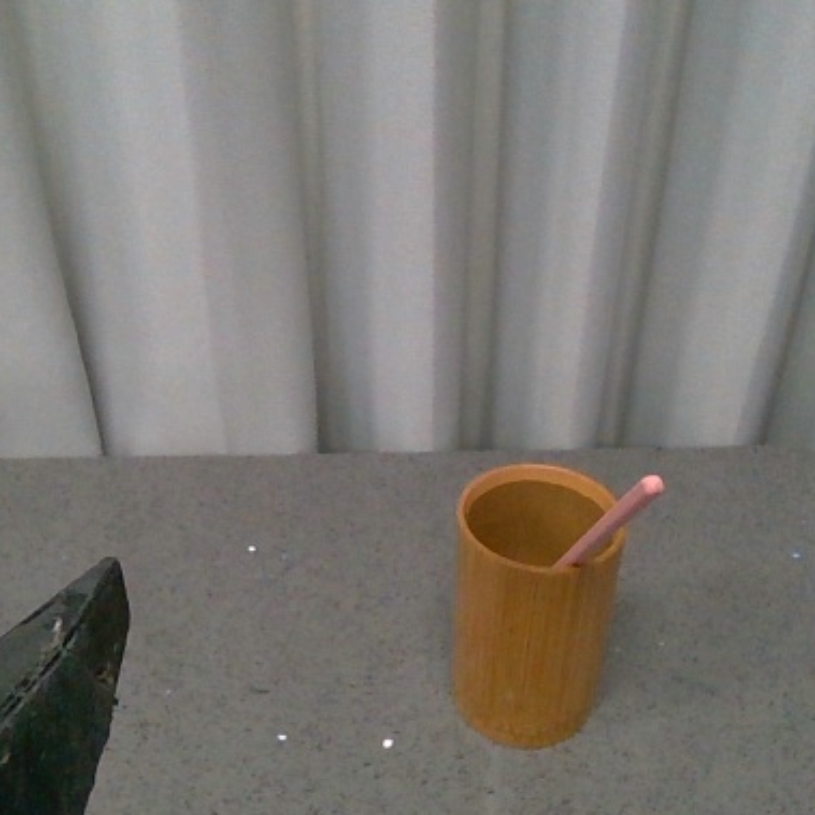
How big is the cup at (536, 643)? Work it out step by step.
True span ≈ 14.7 cm
Edges: (532, 747), (544, 466)
Span in pixels = √((544 − 532)² + (747 − 466)²) = 281 px
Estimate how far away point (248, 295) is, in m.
0.605
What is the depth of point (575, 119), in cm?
56.8
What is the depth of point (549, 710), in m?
0.436
